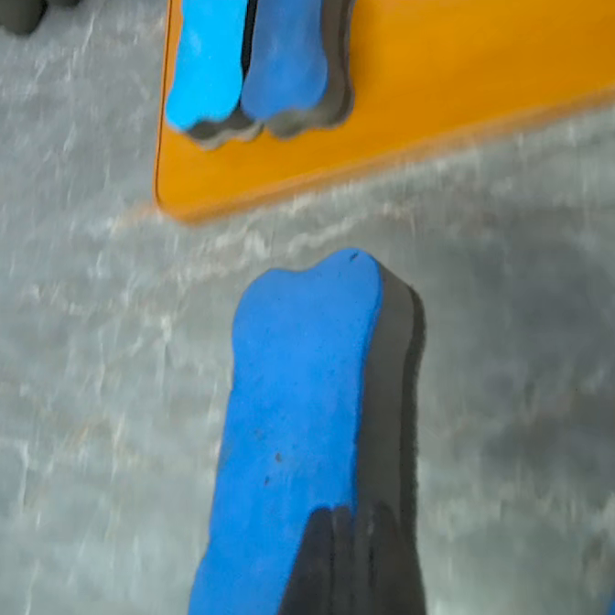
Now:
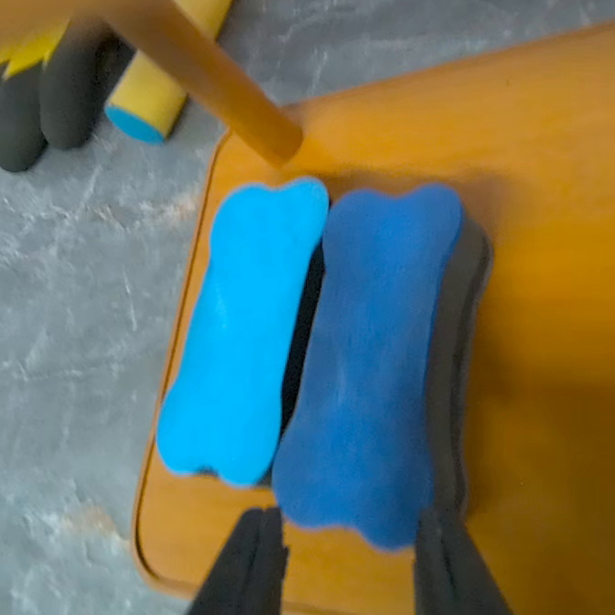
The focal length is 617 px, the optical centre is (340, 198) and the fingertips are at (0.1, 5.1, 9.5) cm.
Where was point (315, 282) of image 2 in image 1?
[253, 6]
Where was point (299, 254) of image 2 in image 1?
out of view
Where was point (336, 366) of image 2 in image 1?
[271, 37]
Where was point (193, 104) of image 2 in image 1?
out of view
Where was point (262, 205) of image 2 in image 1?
out of view
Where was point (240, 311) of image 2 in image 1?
[207, 38]
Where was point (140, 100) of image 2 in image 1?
out of view
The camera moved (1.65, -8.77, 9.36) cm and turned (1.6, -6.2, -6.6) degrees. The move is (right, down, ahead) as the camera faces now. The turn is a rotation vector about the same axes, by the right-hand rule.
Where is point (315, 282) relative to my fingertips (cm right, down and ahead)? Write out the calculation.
Same point in image 1: (253, 6)
Lens distortion: small, but non-square pixels can throw off triangulation
Depth ≈ 14.6 cm
Right of the camera ≈ -0.6 cm
Down from the camera ≈ 1.8 cm
From the fingertips = (right, down, depth) - fingertips = (-0.6, 1.8, 14.6) - (0.1, 5.1, 9.5) = (-0.7, -3.3, 5.1) cm
Between the fingers? no
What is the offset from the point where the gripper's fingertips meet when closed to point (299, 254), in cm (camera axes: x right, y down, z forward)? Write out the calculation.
Same point in image 1: out of view, so can't triangulate
Depth ≈ 15.1 cm
Right of the camera = (x - centre x) × depth / focal length = (299 - 340) × 15.1 / 617 = -1.0 cm
Down from the camera = (y - centre y) × depth / focal length = (254 - 198) × 15.1 / 617 = 1.4 cm
From the fingertips = (right, down, depth) - fingertips = (-1.0, 1.4, 15.1) - (0.1, 5.1, 9.5) = (-1.1, -3.7, 5.6) cm
Between the fingers? no
